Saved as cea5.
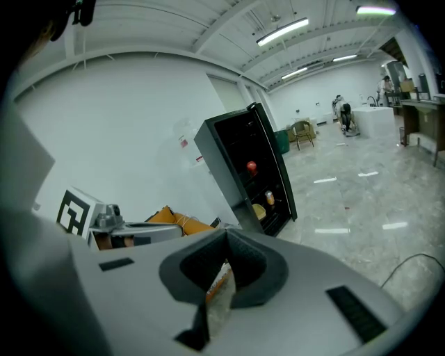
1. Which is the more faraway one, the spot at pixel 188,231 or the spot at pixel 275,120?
My answer is the spot at pixel 275,120.
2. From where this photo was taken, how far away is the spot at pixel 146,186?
Around 84 centimetres.
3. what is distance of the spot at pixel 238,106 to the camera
258 centimetres or so.
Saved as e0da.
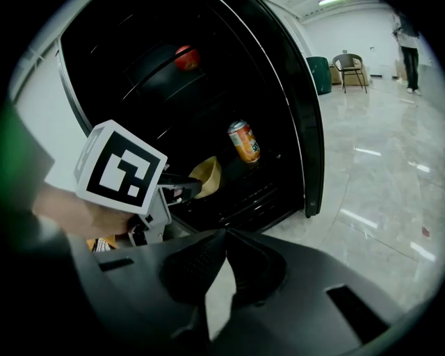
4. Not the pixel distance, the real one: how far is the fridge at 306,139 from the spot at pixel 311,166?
Somewhere around 7 centimetres.
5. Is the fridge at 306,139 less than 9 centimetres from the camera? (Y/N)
N.
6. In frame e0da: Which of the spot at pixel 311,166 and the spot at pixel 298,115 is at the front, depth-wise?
The spot at pixel 298,115 is closer.
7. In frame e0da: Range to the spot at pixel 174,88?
32 centimetres from the camera.
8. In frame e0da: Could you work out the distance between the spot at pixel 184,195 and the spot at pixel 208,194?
That's roughly 14 centimetres.
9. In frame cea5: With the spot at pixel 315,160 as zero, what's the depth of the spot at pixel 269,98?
It's 279 centimetres deeper.
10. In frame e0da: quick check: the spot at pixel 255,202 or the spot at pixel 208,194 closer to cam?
Should be the spot at pixel 208,194.
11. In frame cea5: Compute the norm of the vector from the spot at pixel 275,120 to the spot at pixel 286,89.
Estimated: 160 centimetres.
